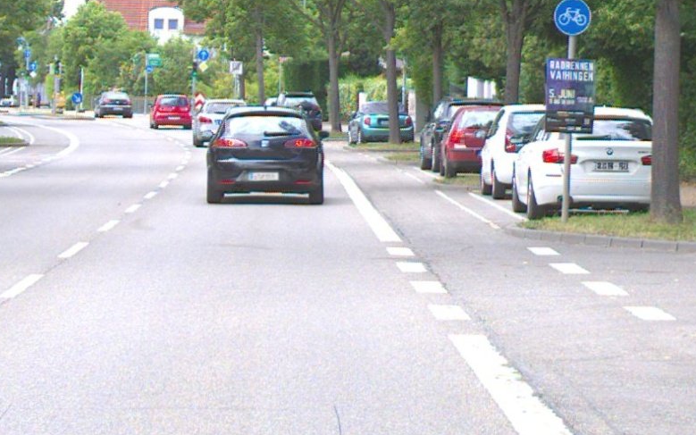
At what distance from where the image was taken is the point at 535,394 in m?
16.1

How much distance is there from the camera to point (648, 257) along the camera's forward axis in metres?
30.2

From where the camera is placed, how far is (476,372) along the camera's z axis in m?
17.5

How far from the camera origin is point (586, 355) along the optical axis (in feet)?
61.6

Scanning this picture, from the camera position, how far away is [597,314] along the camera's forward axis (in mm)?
22423

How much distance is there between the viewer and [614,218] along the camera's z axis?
3648 centimetres

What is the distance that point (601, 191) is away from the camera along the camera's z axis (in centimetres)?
3826

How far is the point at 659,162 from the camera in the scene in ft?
125

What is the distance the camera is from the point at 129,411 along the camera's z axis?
49.5ft
